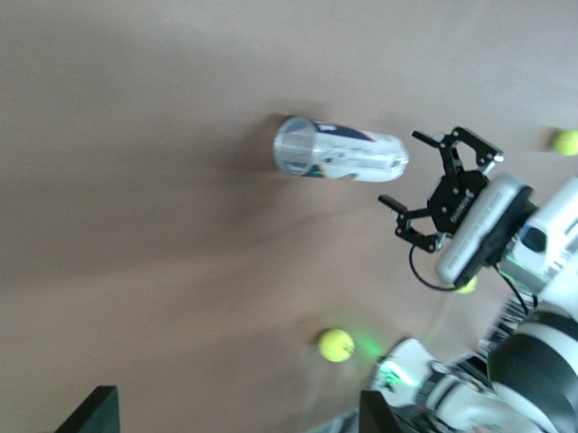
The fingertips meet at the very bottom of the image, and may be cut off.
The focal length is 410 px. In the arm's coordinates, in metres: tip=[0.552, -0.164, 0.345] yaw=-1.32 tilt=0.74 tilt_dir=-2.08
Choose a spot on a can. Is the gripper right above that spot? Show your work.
Can: at (312, 148)
Spot straight below the gripper: (60, 166)
Error right in the image ≈ 0.281 m
Error up in the image ≈ -0.022 m, after correcting for the viewing angle (in raw pixels, the point is above the landing spot)
Image right, in the arm's axes = (cos(yaw), sin(yaw)) = (cos(-1.32), sin(-1.32)) = (0.248, -0.969)
Image up, in the arm's axes = (-sin(yaw), cos(yaw)) = (0.969, 0.248)
Move = error right × image right + error up × image up = 0.281 × (0.248, -0.969) + (-0.022) × (0.969, 0.248) = (0.048, -0.278) m
New position = tip + move = (0.552, -0.164) + (0.048, -0.278) = (0.600, -0.442) m
Length of the move = √(0.048² + (-0.278)²) = 0.282 m
Lined up (within 0.02 m)? 0.282 ≥ 0.02, so no
